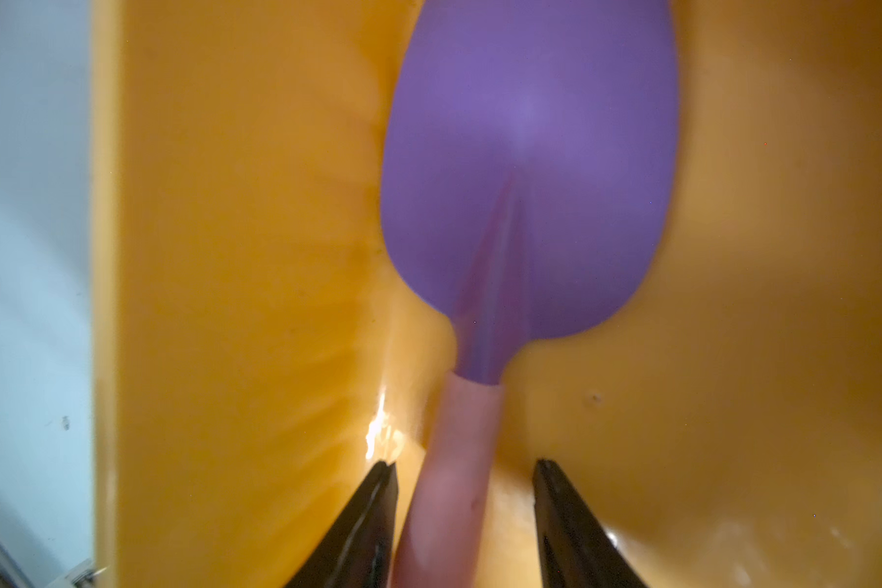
Depth-wise, along the approach, the purple plastic toy shovel lies in front of the fingers by 2.2 centimetres.
The left-right offset of the purple plastic toy shovel with respect to the end effector is 1.7 centimetres to the right.
Looking through the wrist camera, the vertical separation between the gripper's forward line and the purple plastic toy shovel is 8.2 centimetres up.
